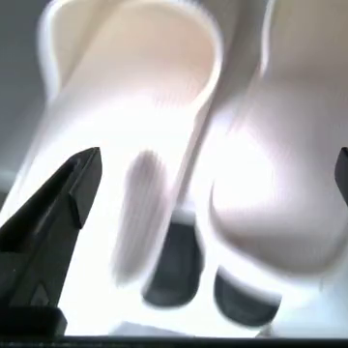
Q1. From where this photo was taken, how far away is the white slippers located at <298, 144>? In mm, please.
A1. ~169 millimetres

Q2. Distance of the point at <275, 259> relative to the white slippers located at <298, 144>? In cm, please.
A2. ~6.7 centimetres

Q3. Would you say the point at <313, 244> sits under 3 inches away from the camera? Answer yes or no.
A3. no

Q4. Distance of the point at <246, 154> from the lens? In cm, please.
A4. ~16.7 centimetres

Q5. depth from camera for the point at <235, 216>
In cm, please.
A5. ~15.2 centimetres

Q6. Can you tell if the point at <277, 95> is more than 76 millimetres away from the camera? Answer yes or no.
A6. yes

